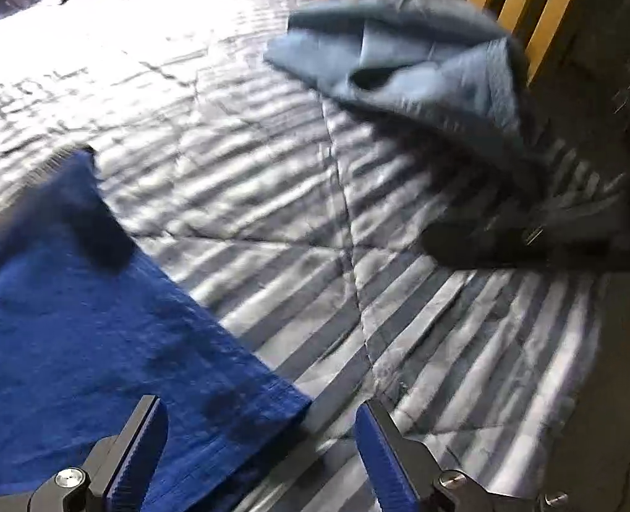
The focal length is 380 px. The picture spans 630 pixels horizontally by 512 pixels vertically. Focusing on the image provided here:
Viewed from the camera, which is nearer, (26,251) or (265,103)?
(26,251)

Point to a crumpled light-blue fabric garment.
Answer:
[421,60]

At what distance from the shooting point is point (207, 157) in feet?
0.780

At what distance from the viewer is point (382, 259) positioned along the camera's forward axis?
21.6 centimetres

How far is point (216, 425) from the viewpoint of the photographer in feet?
0.455

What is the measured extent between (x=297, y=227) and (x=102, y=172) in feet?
0.425

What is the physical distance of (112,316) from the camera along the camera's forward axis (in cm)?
15.1

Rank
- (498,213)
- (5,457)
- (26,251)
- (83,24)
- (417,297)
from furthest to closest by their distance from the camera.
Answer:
1. (83,24)
2. (498,213)
3. (417,297)
4. (26,251)
5. (5,457)

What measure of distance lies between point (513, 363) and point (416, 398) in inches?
2.75

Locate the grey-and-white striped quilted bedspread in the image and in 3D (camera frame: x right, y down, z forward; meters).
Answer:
[260, 178], at (-0.033, -0.049, 0.235)

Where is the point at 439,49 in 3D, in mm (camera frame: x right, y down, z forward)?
(118, -189, 298)

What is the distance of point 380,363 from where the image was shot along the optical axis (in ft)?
0.576

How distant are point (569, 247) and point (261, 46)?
0.381m

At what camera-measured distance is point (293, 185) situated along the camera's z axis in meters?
0.236

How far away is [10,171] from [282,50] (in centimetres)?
27.5

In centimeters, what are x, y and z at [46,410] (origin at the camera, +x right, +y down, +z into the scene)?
(-10.9, 6.2, 11.8)

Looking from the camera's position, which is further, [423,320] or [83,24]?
[83,24]

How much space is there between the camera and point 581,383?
0.193m

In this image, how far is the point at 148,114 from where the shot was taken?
10.15 inches
